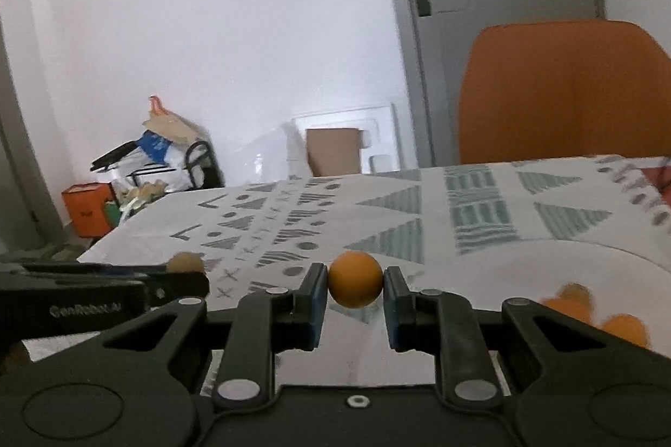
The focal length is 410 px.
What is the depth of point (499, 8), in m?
1.478
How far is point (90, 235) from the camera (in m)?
2.256
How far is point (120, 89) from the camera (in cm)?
195.8
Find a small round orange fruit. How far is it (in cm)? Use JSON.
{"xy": [355, 280], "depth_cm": 12.0}
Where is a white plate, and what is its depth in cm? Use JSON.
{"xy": [590, 285], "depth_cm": 23.2}
